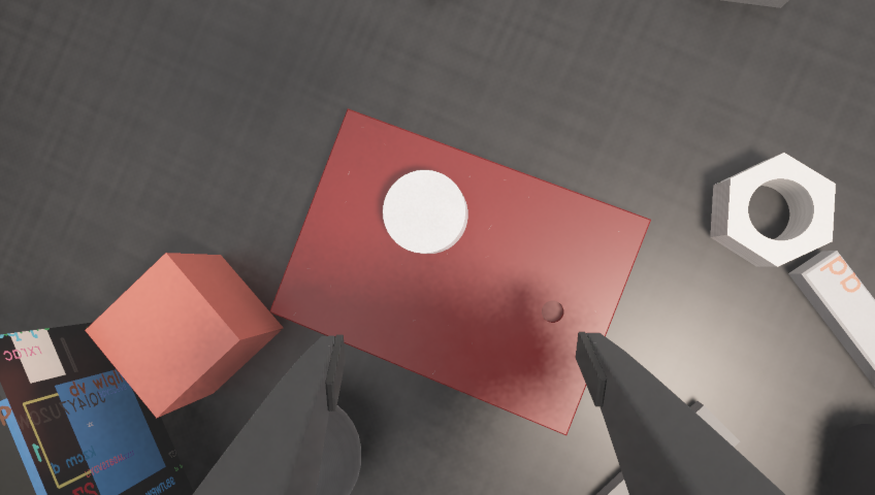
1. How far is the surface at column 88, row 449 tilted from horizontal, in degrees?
About 90 deg.
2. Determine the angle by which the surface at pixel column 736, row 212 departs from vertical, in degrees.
About 90 deg.
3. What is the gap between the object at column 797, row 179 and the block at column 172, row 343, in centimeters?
About 16.0 centimetres.
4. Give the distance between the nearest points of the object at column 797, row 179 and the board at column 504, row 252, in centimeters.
About 2.3 centimetres.
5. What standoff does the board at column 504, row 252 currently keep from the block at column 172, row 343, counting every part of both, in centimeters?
About 0.5 centimetres.
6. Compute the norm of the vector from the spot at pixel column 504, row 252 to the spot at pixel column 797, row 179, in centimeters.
About 9.7 centimetres.
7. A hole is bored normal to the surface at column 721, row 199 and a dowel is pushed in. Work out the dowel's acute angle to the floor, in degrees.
About 0 deg.
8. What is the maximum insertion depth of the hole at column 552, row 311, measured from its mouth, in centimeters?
About 0.4 centimetres.
